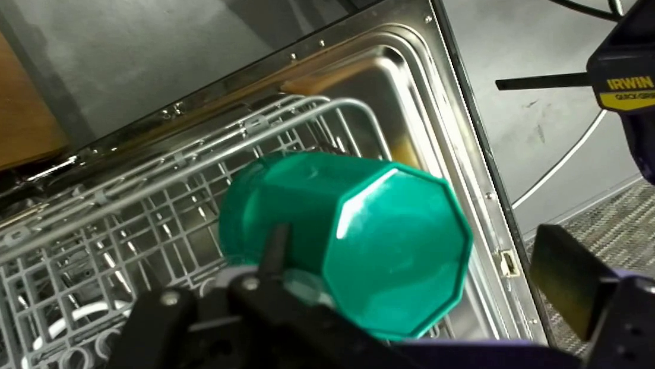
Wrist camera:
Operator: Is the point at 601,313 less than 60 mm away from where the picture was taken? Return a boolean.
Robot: false
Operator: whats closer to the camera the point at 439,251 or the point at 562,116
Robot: The point at 439,251 is the nearer one.
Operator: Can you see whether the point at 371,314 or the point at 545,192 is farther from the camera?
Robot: Farther: the point at 545,192
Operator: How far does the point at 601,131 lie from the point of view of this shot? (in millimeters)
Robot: Around 1144 mm.
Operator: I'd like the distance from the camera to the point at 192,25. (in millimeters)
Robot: 876 mm from the camera.
